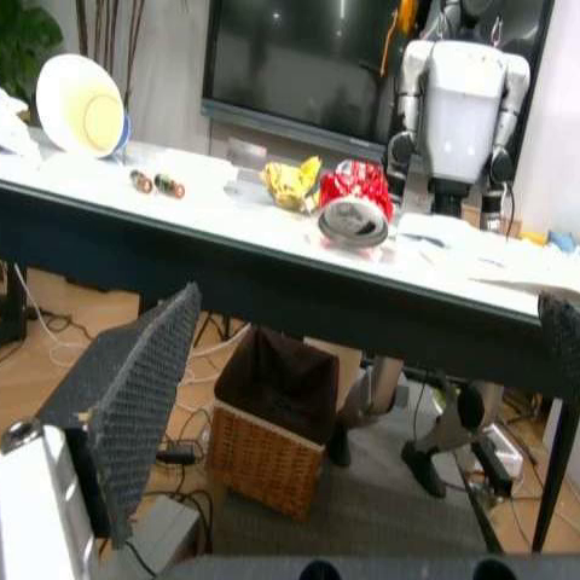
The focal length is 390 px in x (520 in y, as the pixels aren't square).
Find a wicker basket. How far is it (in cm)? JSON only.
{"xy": [261, 459], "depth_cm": 103.2}
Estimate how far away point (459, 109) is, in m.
1.06
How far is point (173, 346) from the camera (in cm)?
10.1
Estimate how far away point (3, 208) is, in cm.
26.3
